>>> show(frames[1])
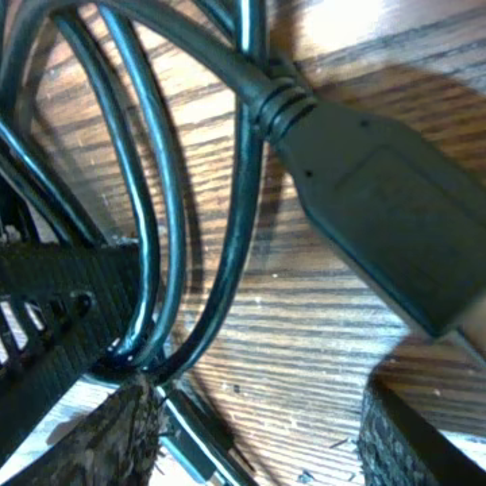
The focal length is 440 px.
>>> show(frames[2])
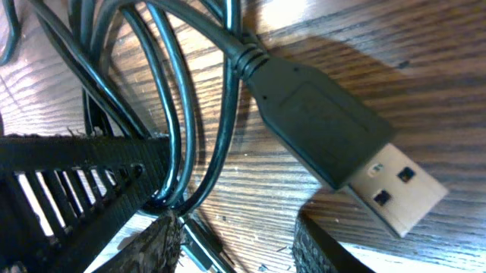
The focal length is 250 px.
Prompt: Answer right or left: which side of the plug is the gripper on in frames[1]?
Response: Left

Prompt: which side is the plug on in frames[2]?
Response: Right

